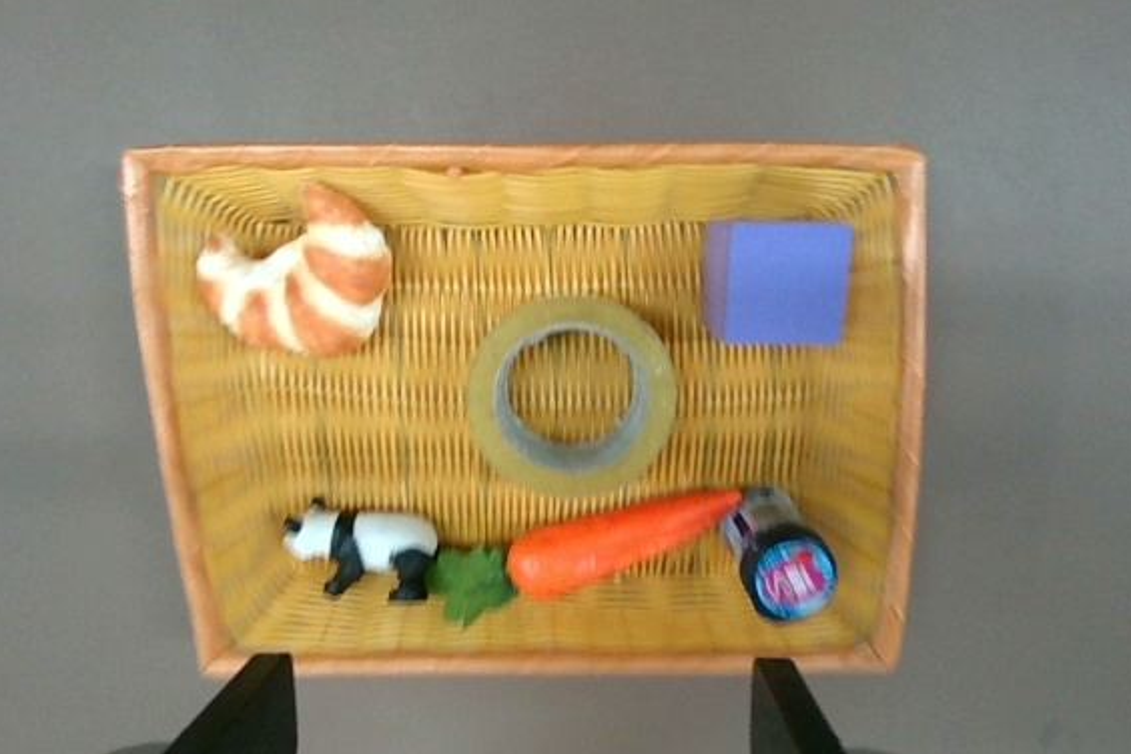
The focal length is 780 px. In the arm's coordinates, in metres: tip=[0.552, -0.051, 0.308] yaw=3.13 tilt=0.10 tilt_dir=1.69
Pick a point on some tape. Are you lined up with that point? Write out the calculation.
Tape: pixel (522, 456)
Where the gripper would land: (547, 418)
Gap right in the image ≈ -0.013 m
Gap up in the image ≈ -0.010 m
Image right, in the arm's axes = (cos(yaw), sin(yaw)) = (cos(3.13), sin(3.13)) = (-1.000, 0.012)
Image up, in the arm's axes = (-sin(yaw), cos(yaw)) = (-0.012, -1.000)
Move = gap right × image right + gap up × image up = -0.013 × (-1.000, 0.012) + (-0.010) × (-0.012, -1.000) = (0.013, 0.010) m
Target = tip + move = (0.552, -0.051) + (0.013, 0.010) = (0.565, -0.041) m
Distance to move = √(0.013² + 0.010²) = 0.016 m
Lined up (within 0.02 m)? 0.016 < 0.02, so yes
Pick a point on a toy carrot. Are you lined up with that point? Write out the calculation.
Toy carrot: pixel (554, 560)
Where the gripper would land: (547, 418)
Gap right in the image ≈ 0.003 m
Gap up in the image ≈ -0.078 m
Image right, in the arm's axes = (cos(yaw), sin(yaw)) = (cos(3.13), sin(3.13)) = (-1.000, 0.012)
Image up, in the arm's axes = (-sin(yaw), cos(yaw)) = (-0.012, -1.000)
Move = gap right × image right + gap up × image up = 0.003 × (-1.000, 0.012) + (-0.078) × (-0.012, -1.000) = (-0.002, 0.078) m
Target = tip + move = (0.552, -0.051) + (-0.002, 0.078) = (0.550, 0.027) m
Distance to move = √((-0.002)² + 0.078²) = 0.078 m
Lined up (within 0.02 m)? 0.078 ≥ 0.02, so no
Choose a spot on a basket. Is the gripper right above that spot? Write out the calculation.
Basket: pixel (496, 229)
Where the gripper would land: (547, 418)
Gap right in the image ≈ -0.026 m
Gap up in the image ≈ 0.112 m
Image right, in the arm's axes = (cos(yaw), sin(yaw)) = (cos(3.13), sin(3.13)) = (-1.000, 0.012)
Image up, in the arm's axes = (-sin(yaw), cos(yaw)) = (-0.012, -1.000)
Move = gap right × image right + gap up × image up = -0.026 × (-1.000, 0.012) + 0.112 × (-0.012, -1.000) = (0.025, -0.112) m
Target = tip + move = (0.552, -0.051) + (0.025, -0.112) = (0.577, -0.163) m
Distance to move = √(0.025² + (-0.112)²) = 0.115 m
Lined up (within 0.02 m)? 0.115 ≥ 0.02, so no
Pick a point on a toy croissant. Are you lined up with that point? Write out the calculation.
Toy croissant: pixel (309, 299)
Where the gripper would land: (547, 418)
Gap right in the image ≈ -0.119 m
Gap up in the image ≈ 0.077 m
Image right, in the arm's axes = (cos(yaw), sin(yaw)) = (cos(3.13), sin(3.13)) = (-1.000, 0.012)
Image up, in the arm's axes = (-sin(yaw), cos(yaw)) = (-0.012, -1.000)
Move = gap right × image right + gap up × image up = -0.119 × (-1.000, 0.012) + 0.077 × (-0.012, -1.000) = (0.118, -0.078) m
Target = tip + move = (0.552, -0.051) + (0.118, -0.078) = (0.670, -0.129) m
Distance to move = √(0.118² + (-0.078)²) = 0.141 m
Lined up (within 0.02 m)? 0.141 ≥ 0.02, so no
